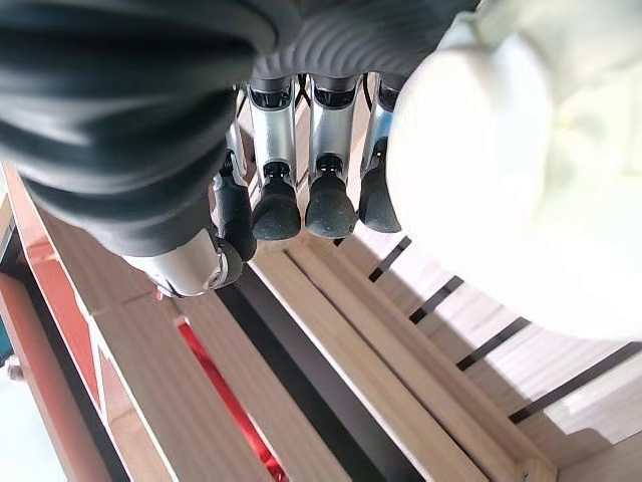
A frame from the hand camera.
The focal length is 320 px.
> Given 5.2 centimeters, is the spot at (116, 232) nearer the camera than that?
no
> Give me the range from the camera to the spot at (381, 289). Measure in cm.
50.7 centimeters
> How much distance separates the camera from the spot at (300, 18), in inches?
2.6 inches
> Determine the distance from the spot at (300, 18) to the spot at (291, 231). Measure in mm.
86 millimeters
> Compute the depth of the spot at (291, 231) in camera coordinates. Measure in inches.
5.7 inches
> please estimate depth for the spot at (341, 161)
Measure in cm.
14.3 centimeters
